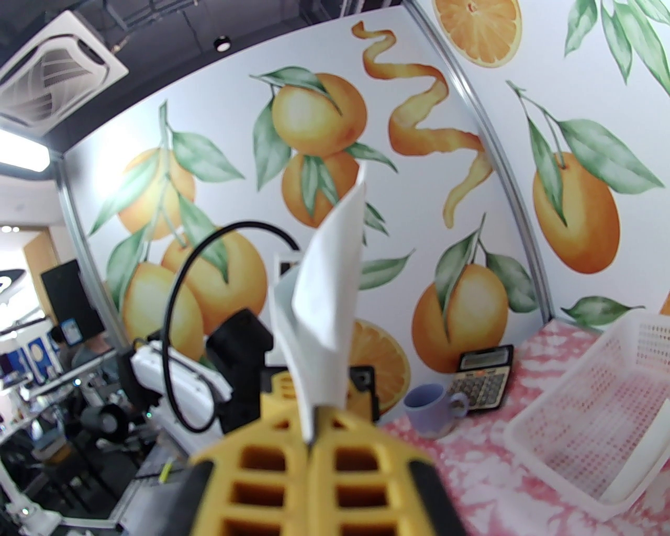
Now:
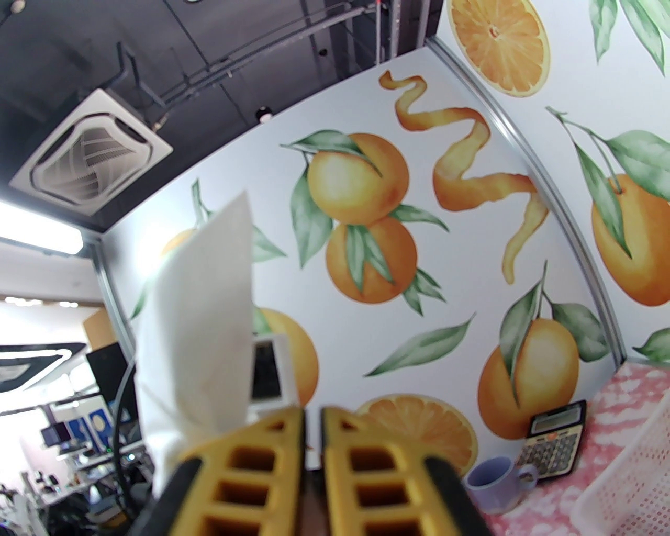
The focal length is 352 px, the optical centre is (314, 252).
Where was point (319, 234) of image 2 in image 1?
[277, 161]
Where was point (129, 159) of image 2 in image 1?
[85, 80]
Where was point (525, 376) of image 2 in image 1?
[456, 314]
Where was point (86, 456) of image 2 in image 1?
[27, 388]
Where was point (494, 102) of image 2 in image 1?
[457, 65]
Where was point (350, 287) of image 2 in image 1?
[302, 212]
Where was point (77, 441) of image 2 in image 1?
[18, 373]
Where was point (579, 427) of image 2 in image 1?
[506, 368]
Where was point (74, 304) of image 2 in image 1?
[15, 229]
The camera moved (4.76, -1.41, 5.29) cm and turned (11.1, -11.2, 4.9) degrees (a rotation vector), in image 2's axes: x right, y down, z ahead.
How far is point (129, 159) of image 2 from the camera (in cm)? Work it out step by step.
In image 1: (85, 80)
Lens distortion: too large to triangulate
Estimated depth ≈ 218.2 cm
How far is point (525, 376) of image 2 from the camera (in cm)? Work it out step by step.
In image 1: (456, 314)
Lens distortion: too large to triangulate
Estimated depth ≈ 61.1 cm
